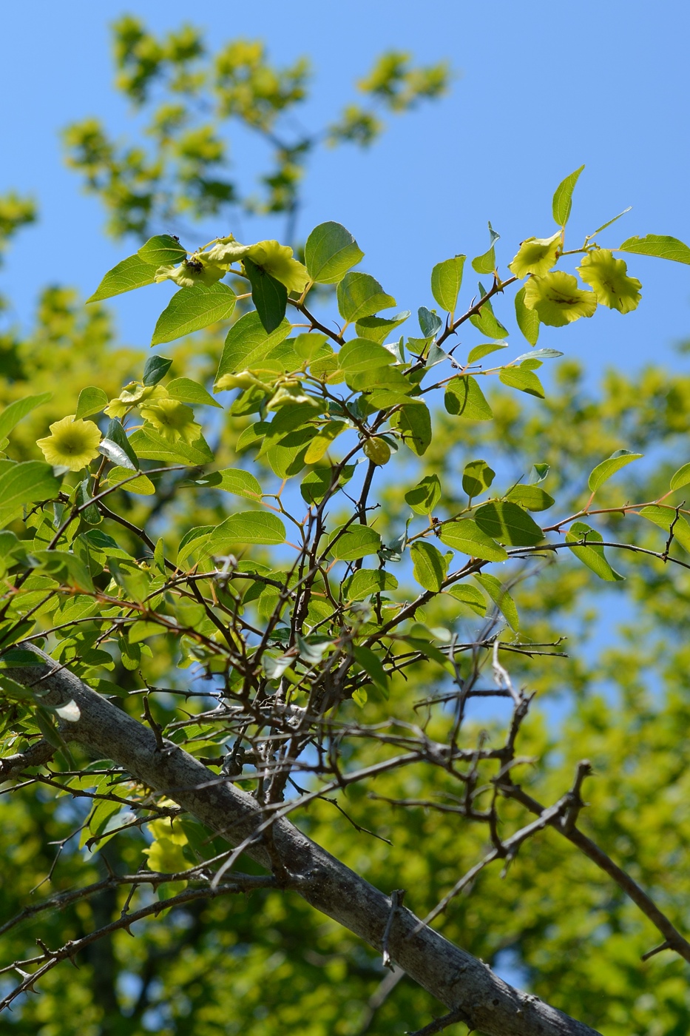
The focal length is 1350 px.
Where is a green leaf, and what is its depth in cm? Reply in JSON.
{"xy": [194, 311], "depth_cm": 44.8}
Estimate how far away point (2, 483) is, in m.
0.406
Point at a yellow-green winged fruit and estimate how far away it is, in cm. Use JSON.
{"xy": [558, 298], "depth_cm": 44.1}
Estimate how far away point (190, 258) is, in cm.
44.1
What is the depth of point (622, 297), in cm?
44.3
